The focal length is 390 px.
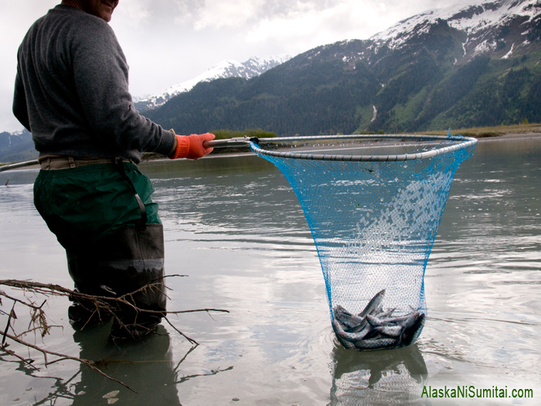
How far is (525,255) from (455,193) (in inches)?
183

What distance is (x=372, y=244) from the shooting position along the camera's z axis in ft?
10.0

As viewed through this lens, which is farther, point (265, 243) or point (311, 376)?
point (265, 243)

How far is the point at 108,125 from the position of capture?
205 centimetres

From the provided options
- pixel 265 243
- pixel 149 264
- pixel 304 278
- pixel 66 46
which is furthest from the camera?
pixel 265 243

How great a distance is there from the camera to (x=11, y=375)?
7.37 feet

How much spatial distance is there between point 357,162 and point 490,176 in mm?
10177

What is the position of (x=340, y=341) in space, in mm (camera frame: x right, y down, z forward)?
(443, 875, 2467)

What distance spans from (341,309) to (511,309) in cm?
136

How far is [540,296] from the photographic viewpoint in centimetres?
309

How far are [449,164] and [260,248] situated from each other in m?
2.92

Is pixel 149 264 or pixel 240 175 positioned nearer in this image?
pixel 149 264

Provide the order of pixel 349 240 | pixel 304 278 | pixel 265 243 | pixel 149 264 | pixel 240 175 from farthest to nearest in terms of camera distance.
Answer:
1. pixel 240 175
2. pixel 265 243
3. pixel 304 278
4. pixel 349 240
5. pixel 149 264

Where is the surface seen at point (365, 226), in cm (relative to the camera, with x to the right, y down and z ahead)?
(72, 18, 295)

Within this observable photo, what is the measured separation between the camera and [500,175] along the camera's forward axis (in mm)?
10852

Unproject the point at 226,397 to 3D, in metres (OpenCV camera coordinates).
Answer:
(-0.22, 0.98, 1.97)

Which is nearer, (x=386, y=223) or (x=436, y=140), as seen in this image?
(x=386, y=223)

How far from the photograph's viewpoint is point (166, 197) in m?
11.1

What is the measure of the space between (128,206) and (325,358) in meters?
1.48

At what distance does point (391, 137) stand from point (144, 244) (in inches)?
98.9

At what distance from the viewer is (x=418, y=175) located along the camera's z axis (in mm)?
2531

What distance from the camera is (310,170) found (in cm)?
260

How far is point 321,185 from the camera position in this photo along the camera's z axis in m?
2.69
